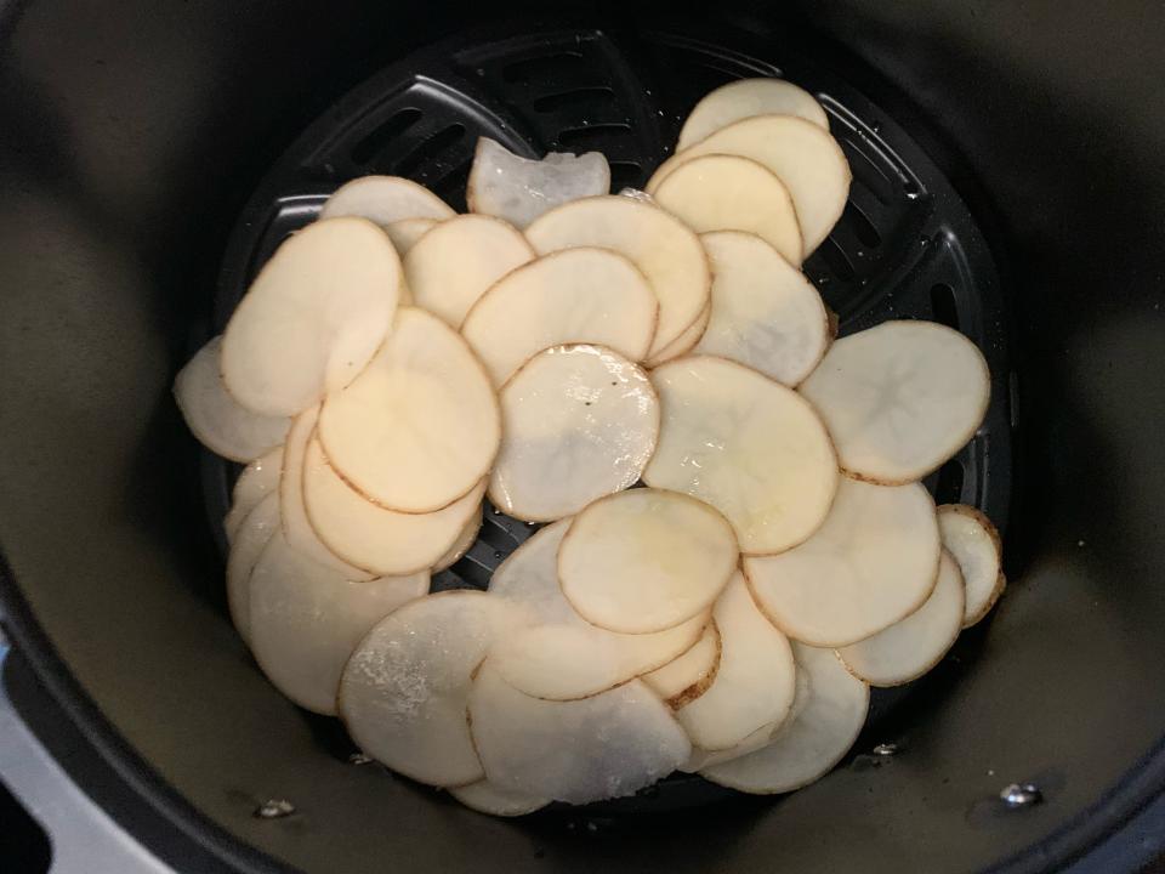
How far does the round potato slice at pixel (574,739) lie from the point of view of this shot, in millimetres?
about 323 mm
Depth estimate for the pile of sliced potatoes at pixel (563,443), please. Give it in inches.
about 13.4 in
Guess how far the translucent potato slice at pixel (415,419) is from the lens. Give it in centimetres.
about 33.3 cm
